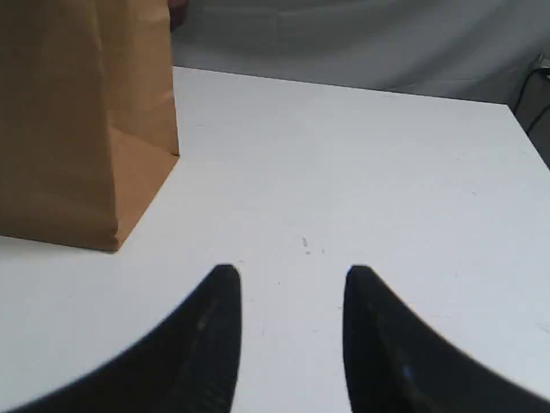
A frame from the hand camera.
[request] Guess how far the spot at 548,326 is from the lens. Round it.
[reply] Seen from the camera, the spot at 548,326 lies at a depth of 33 cm.
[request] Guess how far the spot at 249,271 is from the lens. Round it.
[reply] Seen from the camera, the spot at 249,271 lies at a depth of 35 cm.
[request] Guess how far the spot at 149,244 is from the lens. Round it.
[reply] Seen from the camera, the spot at 149,244 lies at a depth of 36 cm.
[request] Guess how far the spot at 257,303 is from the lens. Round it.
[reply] Seen from the camera, the spot at 257,303 lies at a depth of 33 cm.
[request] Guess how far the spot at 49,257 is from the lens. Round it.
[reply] Seen from the camera, the spot at 49,257 lies at a depth of 35 cm.
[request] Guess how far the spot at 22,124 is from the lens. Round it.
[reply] Seen from the camera, the spot at 22,124 lies at a depth of 32 cm.
